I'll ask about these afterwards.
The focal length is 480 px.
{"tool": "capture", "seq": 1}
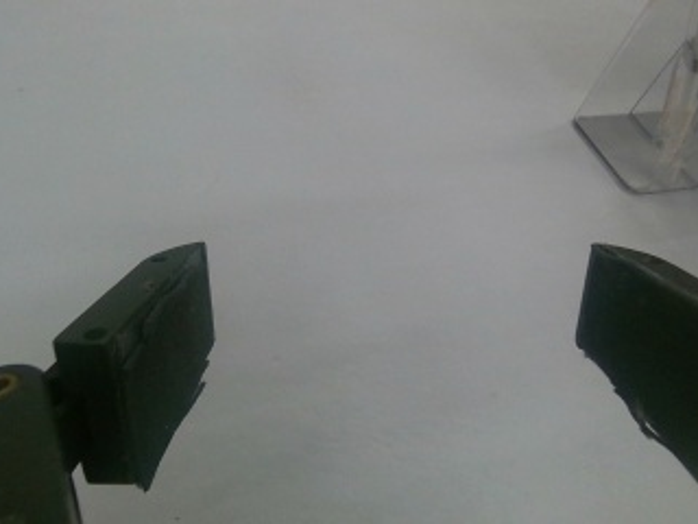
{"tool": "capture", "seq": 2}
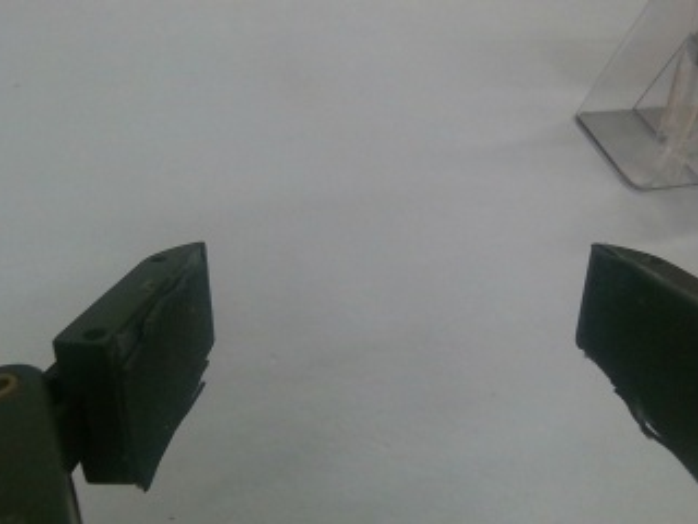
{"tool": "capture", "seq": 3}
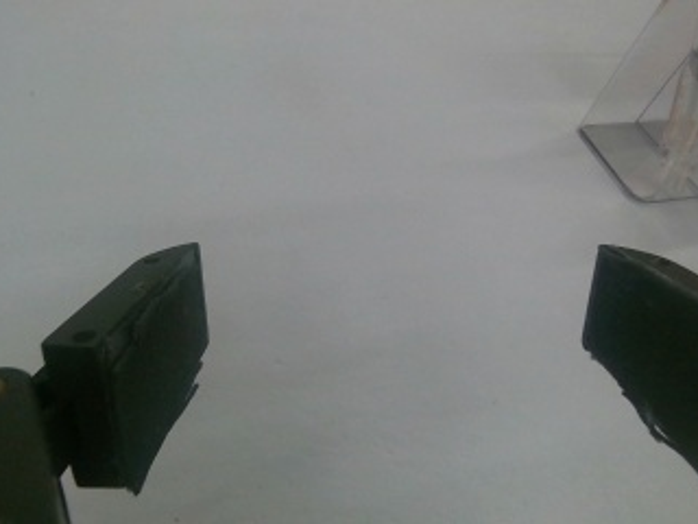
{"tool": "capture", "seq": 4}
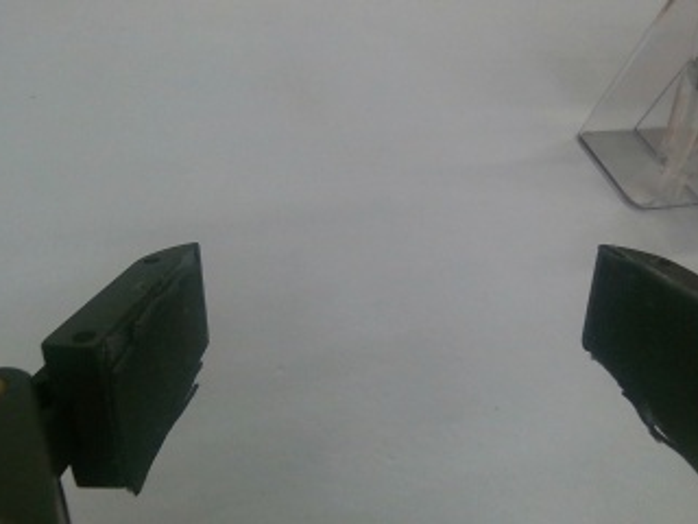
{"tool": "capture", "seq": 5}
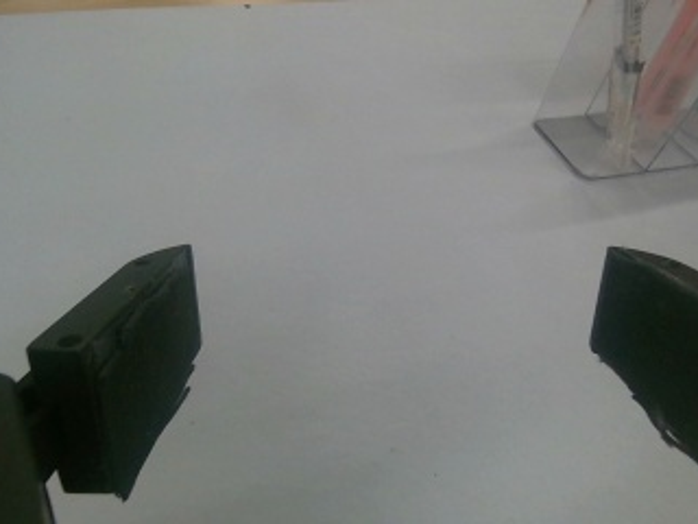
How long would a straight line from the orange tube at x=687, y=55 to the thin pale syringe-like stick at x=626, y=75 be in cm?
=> 2.9 centimetres
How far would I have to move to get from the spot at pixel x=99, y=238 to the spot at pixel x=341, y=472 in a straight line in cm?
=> 14.1 centimetres
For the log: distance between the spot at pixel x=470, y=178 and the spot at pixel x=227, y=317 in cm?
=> 14.9 centimetres
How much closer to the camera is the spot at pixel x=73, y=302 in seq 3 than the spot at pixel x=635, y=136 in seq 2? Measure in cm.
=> 9.6 centimetres
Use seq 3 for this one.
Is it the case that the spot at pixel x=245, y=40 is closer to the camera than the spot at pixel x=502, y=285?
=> No
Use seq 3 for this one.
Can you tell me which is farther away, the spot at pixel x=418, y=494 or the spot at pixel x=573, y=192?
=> The spot at pixel x=573, y=192
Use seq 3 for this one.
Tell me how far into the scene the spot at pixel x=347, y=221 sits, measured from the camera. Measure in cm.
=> 19.4 centimetres
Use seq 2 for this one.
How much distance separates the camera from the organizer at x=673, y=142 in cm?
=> 23.1 centimetres
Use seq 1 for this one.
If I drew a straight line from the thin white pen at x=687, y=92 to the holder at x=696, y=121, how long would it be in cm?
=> 1.4 centimetres
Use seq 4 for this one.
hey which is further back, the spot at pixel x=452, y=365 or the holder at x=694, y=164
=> The holder at x=694, y=164
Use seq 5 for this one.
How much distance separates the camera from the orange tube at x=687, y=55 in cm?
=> 22.0 centimetres
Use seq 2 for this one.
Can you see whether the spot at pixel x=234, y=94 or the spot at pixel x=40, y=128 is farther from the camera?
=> The spot at pixel x=234, y=94
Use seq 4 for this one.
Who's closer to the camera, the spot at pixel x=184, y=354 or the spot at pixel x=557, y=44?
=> The spot at pixel x=184, y=354
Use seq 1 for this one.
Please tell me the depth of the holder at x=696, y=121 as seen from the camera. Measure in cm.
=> 21.3 centimetres
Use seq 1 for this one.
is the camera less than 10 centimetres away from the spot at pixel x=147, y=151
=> No
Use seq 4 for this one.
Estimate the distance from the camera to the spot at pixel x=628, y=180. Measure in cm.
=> 24.3 centimetres
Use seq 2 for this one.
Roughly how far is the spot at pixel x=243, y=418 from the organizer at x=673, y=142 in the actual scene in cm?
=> 23.5 centimetres
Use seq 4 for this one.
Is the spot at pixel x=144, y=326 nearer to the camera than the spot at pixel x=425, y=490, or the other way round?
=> The spot at pixel x=144, y=326
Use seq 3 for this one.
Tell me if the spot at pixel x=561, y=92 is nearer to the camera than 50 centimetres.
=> Yes
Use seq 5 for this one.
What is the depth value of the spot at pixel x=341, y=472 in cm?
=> 15.3 centimetres
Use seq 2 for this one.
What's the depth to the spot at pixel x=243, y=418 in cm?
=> 14.0 centimetres
